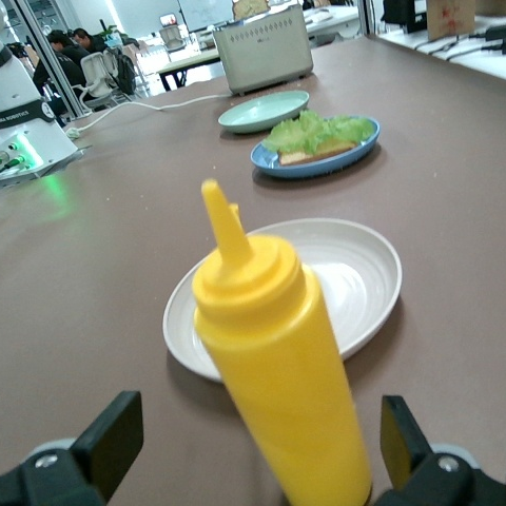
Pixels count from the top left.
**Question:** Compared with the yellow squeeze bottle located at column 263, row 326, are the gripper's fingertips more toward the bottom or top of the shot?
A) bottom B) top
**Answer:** A

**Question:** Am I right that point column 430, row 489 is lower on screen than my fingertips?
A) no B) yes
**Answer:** B

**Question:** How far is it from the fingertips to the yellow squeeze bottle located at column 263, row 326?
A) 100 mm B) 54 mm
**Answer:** B

